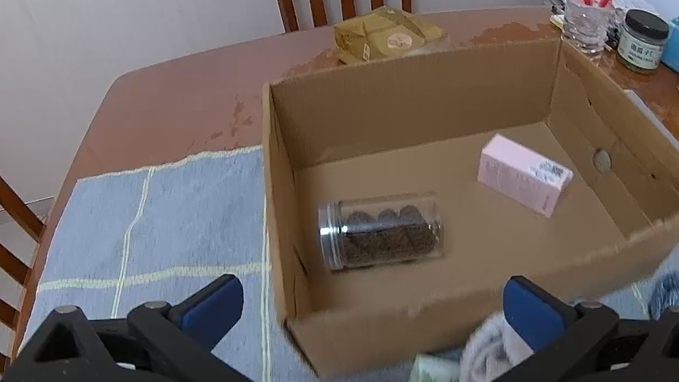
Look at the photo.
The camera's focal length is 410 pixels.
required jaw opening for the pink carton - 5 centimeters
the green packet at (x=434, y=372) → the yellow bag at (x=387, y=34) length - 36 centimeters
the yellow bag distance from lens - 46 centimeters
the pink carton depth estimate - 33 centimeters
